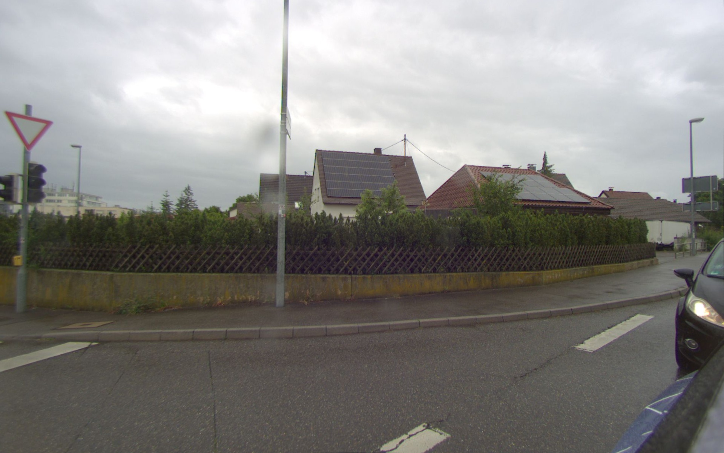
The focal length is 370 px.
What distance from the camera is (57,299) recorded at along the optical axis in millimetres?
8252

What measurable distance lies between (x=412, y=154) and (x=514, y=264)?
2822 centimetres

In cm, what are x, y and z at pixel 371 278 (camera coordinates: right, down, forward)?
(30, 114, 790)

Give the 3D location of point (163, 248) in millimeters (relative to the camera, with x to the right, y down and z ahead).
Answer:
(-4046, 531, 7814)

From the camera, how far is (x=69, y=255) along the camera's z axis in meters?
8.31

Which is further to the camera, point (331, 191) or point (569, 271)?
point (331, 191)

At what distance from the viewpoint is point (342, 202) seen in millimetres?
30120

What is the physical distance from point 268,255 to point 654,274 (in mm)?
11226

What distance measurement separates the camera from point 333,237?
817cm

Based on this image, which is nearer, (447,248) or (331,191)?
(447,248)

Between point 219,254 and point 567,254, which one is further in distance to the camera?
point 567,254

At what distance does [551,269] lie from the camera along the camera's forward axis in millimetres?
9522

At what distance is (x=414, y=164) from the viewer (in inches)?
1393

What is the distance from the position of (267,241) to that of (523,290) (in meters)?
5.89

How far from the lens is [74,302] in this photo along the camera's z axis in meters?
8.04

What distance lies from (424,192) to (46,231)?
2784 centimetres

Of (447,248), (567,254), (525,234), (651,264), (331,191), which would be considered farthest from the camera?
(331,191)

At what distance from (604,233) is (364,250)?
8692 mm

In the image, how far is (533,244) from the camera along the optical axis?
9.63 meters

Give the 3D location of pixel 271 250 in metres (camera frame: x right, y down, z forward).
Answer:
(-1.79, 0.56, 7.85)

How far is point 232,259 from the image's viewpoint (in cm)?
805

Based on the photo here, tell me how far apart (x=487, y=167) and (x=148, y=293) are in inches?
763

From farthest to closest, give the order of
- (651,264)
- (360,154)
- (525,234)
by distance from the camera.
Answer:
1. (360,154)
2. (651,264)
3. (525,234)
